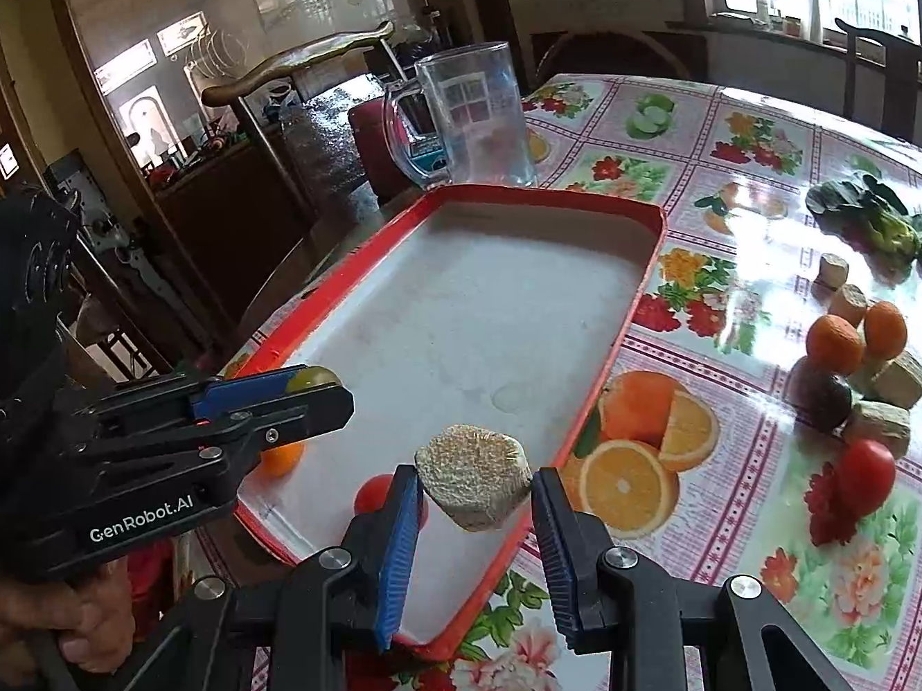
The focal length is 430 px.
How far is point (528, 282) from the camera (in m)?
0.284
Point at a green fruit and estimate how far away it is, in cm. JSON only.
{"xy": [310, 377], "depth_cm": 16.7}
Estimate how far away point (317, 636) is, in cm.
5.4
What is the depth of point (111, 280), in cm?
56.5
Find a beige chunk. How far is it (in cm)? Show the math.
Position in the image: (476, 471)
Opposite edges: (441, 433), (513, 511)
Span in pixels = √((513 − 441)² + (511 − 433)²) = 106 px
Real span ≈ 3.1 cm
Distance from the camera = focal length × real span ÷ span in pixels = 430 × 3.1 ÷ 106 = 12.6 cm
